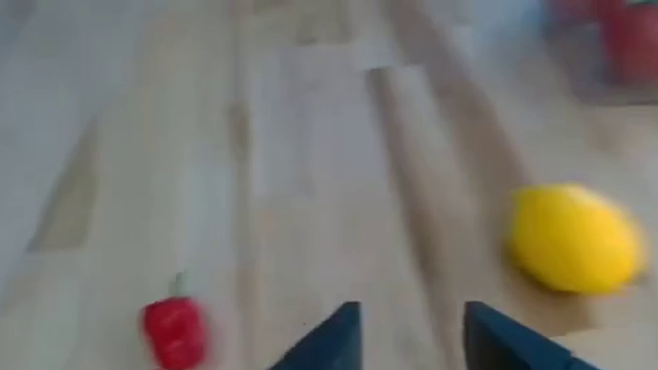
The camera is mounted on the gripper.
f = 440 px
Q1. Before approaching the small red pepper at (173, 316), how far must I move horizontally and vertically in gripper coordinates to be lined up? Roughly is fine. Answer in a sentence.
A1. The gripper should go 11 centimetres left and 5 centimetres down.

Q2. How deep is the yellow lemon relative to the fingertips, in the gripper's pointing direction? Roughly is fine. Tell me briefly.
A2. About 10 centimetres along the axis.

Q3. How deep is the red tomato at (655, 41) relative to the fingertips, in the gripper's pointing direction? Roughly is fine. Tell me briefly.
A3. About 23 centimetres along the axis.

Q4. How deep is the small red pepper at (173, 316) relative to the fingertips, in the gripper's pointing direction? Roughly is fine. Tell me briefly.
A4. About 9 centimetres along the axis.

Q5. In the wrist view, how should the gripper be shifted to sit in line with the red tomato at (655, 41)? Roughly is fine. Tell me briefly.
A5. Approximately 18 centimetres right and 8 centimetres up.

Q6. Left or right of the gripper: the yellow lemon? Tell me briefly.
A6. Right!

